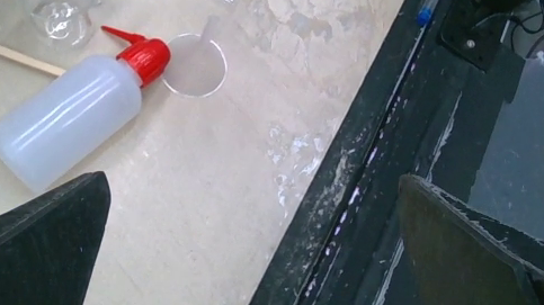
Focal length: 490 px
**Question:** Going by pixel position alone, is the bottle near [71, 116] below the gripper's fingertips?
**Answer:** Nope

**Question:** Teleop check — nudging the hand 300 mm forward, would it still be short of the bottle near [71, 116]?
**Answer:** Nope

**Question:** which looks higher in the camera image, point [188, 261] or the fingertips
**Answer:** The fingertips

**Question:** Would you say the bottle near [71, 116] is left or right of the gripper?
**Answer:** left

